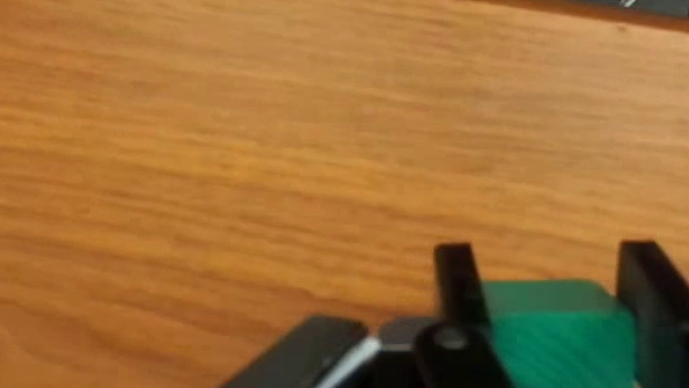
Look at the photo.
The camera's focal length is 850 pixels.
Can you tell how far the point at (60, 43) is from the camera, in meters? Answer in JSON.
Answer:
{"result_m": 0.268}
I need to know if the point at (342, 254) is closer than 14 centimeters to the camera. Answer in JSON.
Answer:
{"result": false}
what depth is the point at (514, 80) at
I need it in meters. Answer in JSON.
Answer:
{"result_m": 0.254}
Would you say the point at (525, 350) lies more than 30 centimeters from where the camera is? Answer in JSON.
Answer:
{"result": false}
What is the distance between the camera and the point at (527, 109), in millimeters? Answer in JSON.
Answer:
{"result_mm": 253}
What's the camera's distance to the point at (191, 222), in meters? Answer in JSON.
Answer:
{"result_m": 0.264}
